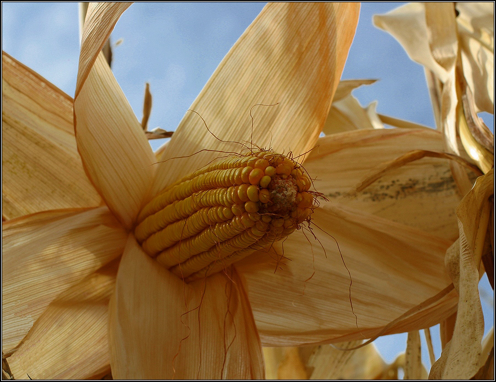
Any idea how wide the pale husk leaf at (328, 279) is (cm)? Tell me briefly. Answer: Just about 7.6cm.
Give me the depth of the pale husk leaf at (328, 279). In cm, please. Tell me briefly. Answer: Close to 33.9cm.
